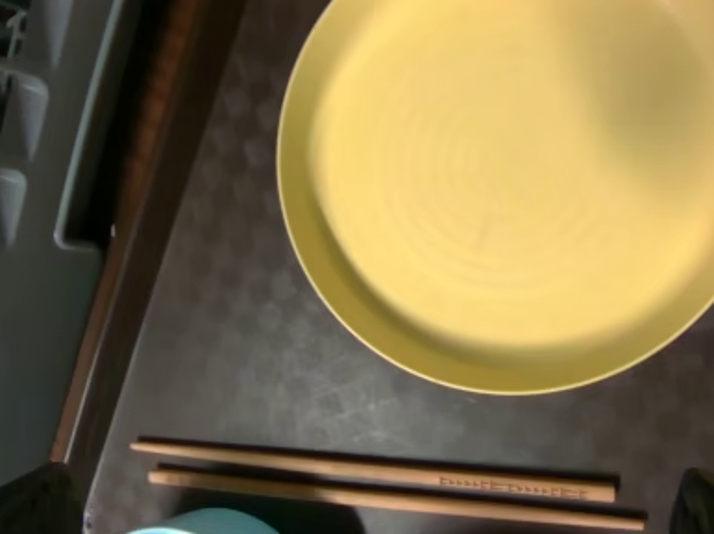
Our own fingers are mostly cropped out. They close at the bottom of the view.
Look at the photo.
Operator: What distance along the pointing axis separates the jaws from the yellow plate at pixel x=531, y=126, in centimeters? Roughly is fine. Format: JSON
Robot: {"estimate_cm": 18}
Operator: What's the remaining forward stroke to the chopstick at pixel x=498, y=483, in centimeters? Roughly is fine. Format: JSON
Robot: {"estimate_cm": 13}
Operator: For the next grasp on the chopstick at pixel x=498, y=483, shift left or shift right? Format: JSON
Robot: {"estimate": "right"}
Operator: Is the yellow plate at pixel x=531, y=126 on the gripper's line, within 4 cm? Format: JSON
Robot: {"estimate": false}
